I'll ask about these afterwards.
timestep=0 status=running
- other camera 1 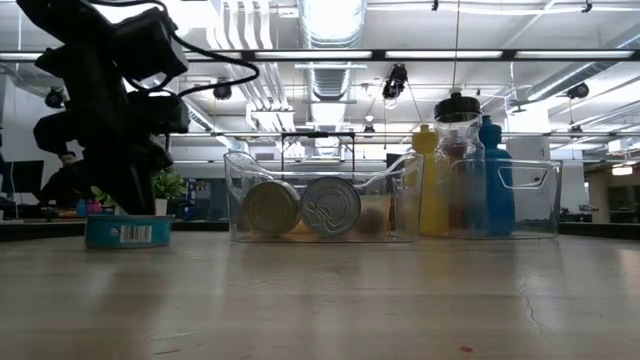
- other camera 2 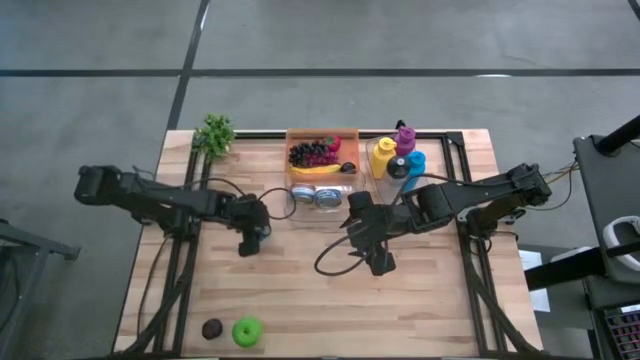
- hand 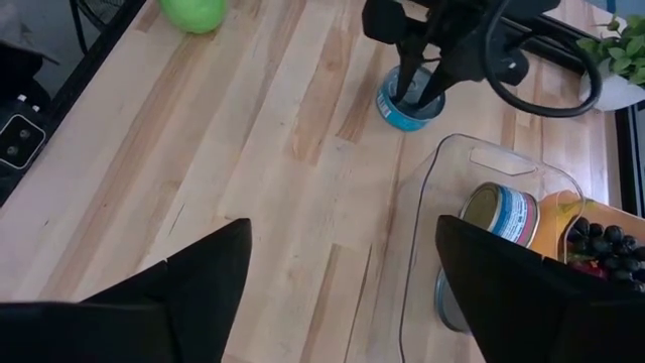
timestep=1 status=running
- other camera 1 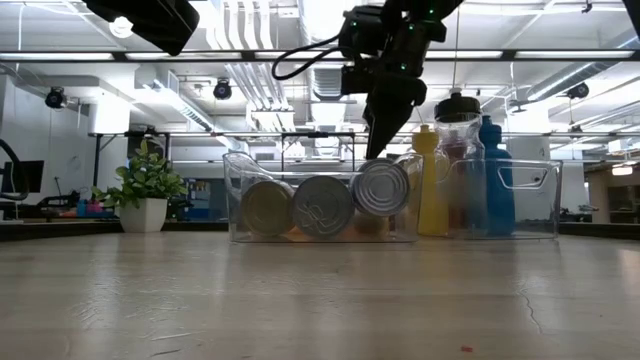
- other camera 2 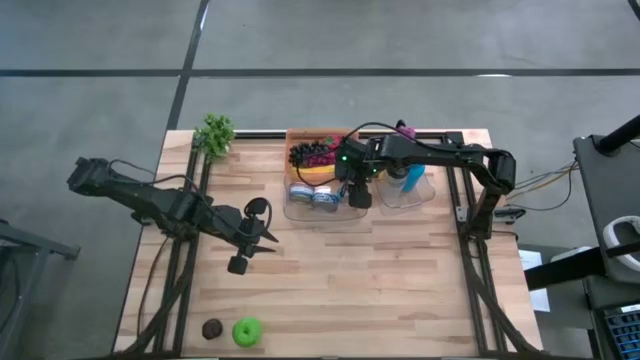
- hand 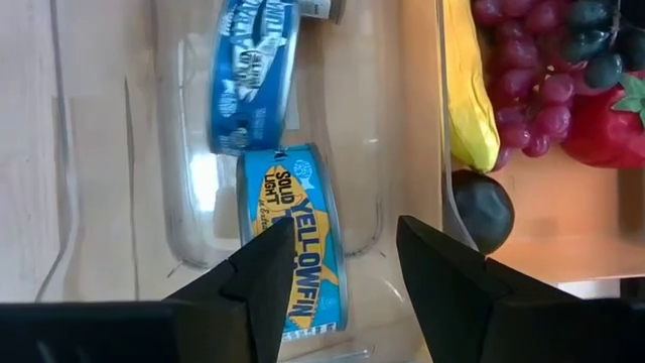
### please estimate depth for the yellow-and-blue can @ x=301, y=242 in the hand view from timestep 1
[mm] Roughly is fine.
109

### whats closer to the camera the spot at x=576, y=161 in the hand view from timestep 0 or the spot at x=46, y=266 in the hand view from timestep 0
spot at x=46, y=266 in the hand view from timestep 0

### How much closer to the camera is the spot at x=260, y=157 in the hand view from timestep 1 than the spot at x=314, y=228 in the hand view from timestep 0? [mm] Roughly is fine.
244

